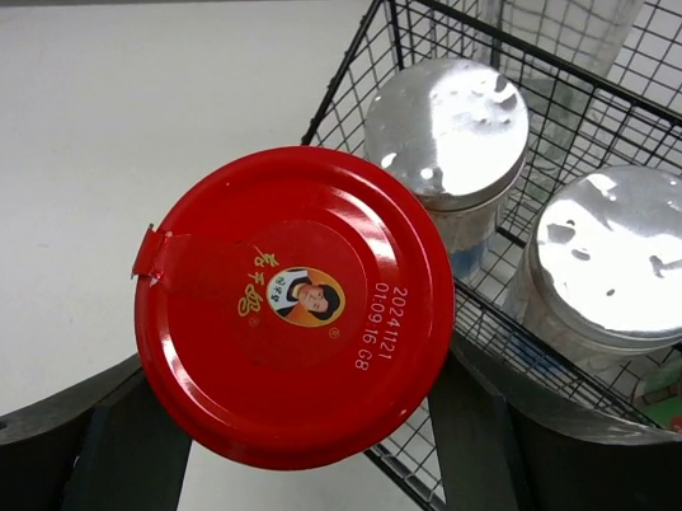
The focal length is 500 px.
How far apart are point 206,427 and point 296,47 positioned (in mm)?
419

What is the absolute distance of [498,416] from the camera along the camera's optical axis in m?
0.081

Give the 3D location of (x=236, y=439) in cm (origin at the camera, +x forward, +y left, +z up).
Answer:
(9.3, 2.0, -3.5)

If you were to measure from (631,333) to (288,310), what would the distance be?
4.13 inches

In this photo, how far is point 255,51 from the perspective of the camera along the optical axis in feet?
1.512

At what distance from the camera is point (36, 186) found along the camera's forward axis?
0.459m

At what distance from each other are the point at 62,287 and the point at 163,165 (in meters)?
0.132

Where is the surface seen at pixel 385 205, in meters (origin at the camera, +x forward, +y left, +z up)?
(0.105, -0.009, 0.010)

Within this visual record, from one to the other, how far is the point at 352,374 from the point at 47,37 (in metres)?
0.600

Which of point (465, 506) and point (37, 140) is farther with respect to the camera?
point (37, 140)

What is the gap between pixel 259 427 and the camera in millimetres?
94

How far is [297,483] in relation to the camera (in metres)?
0.317

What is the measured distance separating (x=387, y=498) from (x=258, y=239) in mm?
255

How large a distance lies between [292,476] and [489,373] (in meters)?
0.258

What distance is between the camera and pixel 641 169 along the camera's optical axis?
0.157 metres

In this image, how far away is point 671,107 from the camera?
35.7 centimetres

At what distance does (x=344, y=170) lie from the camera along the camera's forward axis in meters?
0.107

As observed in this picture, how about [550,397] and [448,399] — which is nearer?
[550,397]

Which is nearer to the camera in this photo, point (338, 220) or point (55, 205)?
point (338, 220)

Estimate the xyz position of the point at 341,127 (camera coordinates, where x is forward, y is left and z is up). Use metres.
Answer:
(0.404, 0.000, 0.102)

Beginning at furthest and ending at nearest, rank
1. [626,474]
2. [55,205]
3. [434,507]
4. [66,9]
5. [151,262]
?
[66,9] → [55,205] → [434,507] → [151,262] → [626,474]

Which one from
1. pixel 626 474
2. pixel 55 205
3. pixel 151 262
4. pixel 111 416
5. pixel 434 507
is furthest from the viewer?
pixel 55 205

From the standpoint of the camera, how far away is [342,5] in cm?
45.9
